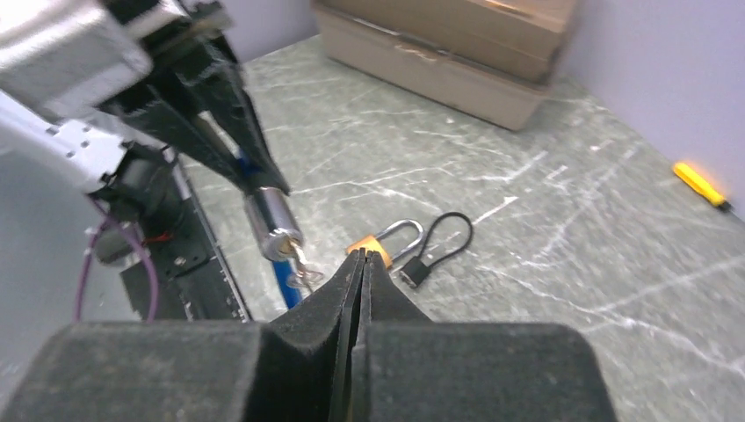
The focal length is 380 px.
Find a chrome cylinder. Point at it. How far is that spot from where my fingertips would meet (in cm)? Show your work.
Where the fingertips would meet: at (364, 257), depth ≈ 14.9 cm
Chrome cylinder: at (272, 221), depth ≈ 20.6 cm
Forward = object depth - fingertip depth = 20.6 - 14.9 = 5.7 cm
Right of the fingertips ≈ -5.2 cm
Down from the fingertips ≈ -1.2 cm
Straight-line distance = √(forward² + right² + down²) = √(5.7² + (-5.2)² + (-1.2)²) = 7.8 cm
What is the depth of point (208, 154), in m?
0.227
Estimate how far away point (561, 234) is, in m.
0.578
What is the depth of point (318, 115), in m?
0.677
